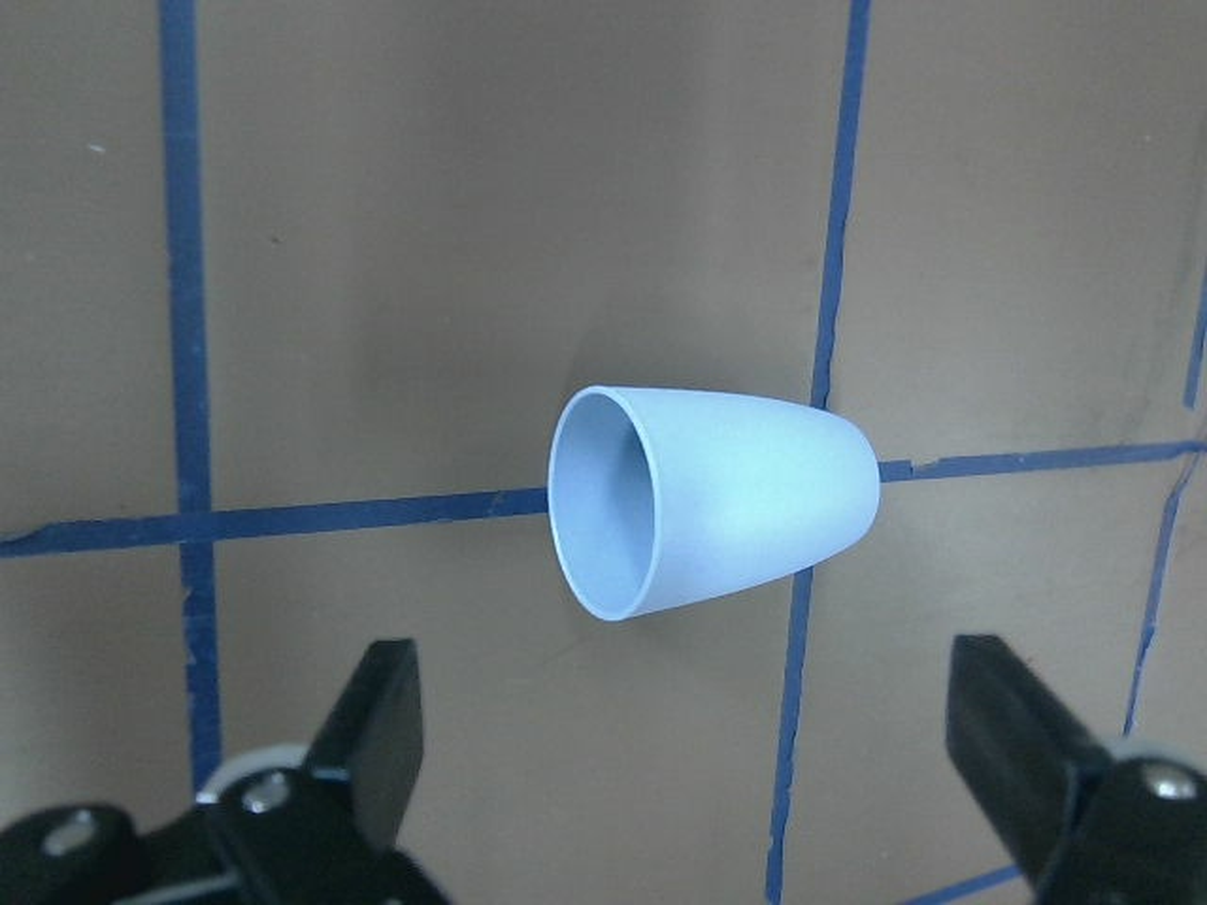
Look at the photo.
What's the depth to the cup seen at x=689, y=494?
26.8 cm
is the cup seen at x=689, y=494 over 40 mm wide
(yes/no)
Yes
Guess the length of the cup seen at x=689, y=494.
11.9 cm
